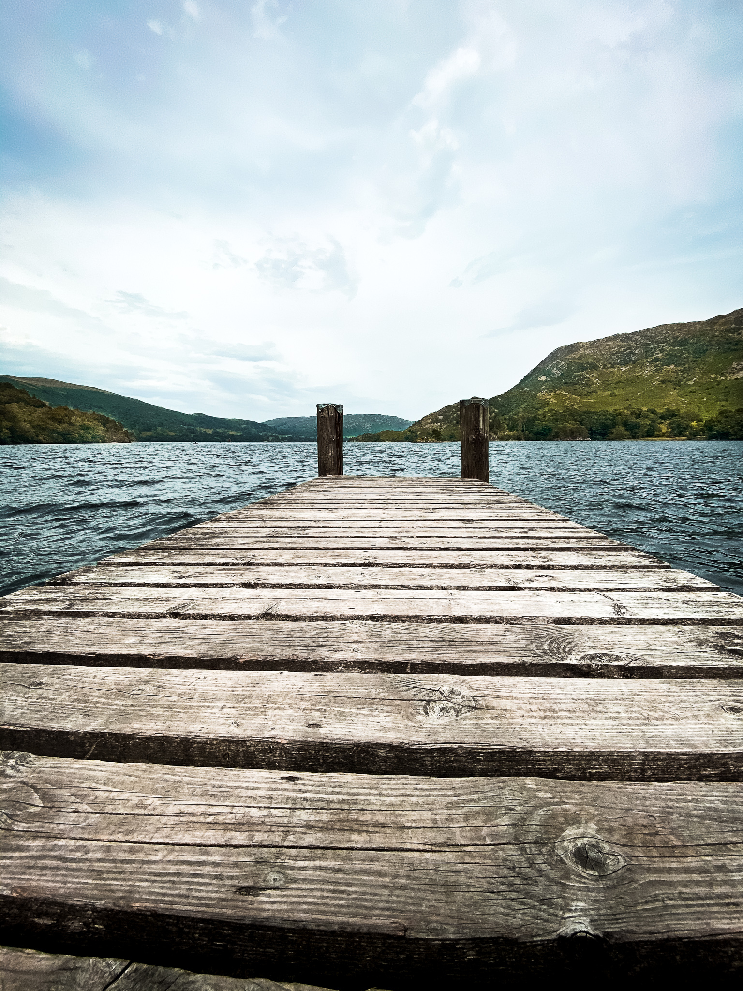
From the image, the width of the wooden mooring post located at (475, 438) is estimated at 0.18 metres.
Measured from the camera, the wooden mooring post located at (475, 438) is 3.72 metres away.
